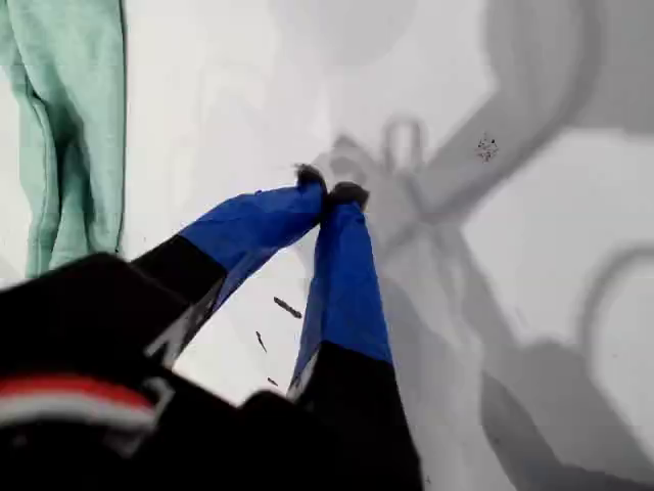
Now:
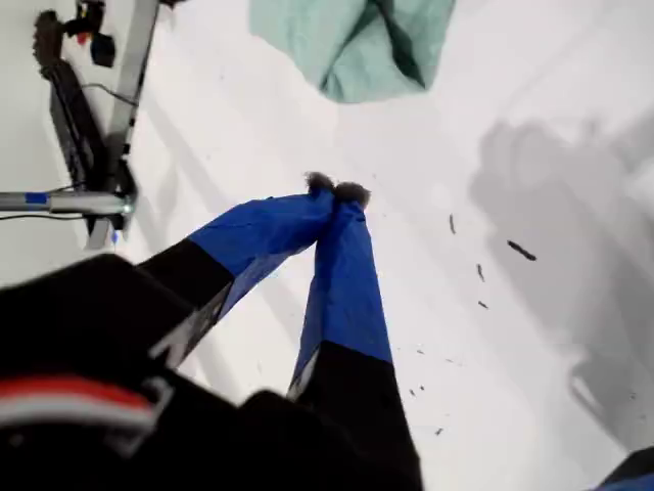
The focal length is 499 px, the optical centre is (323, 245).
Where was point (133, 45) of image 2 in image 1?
out of view
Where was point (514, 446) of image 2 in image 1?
out of view
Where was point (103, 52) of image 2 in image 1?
out of view
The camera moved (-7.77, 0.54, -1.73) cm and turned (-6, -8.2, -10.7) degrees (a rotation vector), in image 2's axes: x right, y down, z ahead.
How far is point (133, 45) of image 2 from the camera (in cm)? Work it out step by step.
Match in image 1: out of view, so can't triangulate
Depth ~ 54.6 cm
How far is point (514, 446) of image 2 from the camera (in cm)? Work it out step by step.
Match in image 1: out of view, so can't triangulate
Depth ~ 23.6 cm
